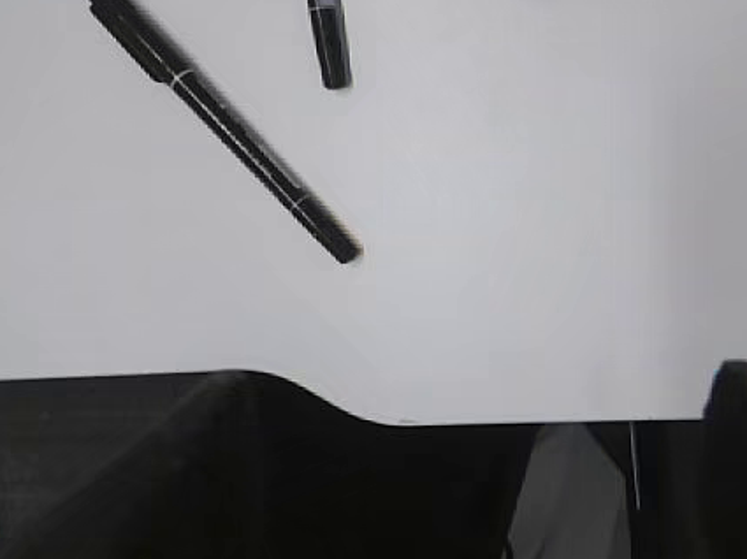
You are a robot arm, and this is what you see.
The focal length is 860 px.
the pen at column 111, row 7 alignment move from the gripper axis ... left by 5.0 inches; up by 1.0 inches
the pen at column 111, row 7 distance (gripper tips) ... 10.1 inches
